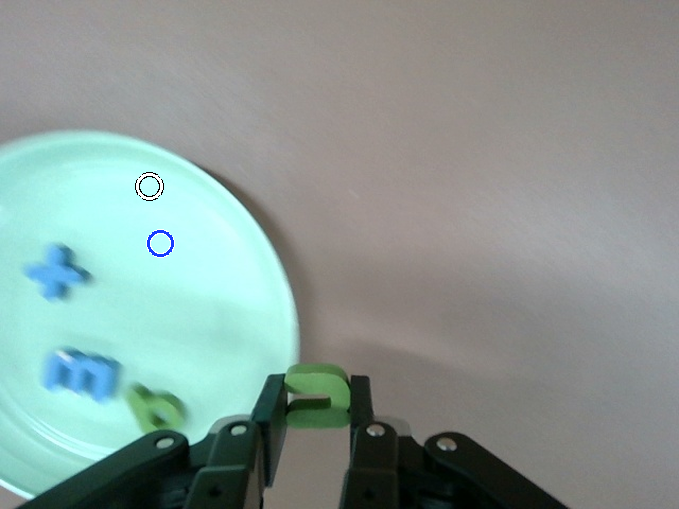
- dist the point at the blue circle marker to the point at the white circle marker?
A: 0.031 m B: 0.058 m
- A
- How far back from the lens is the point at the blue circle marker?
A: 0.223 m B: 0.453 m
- A
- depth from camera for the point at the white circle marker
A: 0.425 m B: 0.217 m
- B
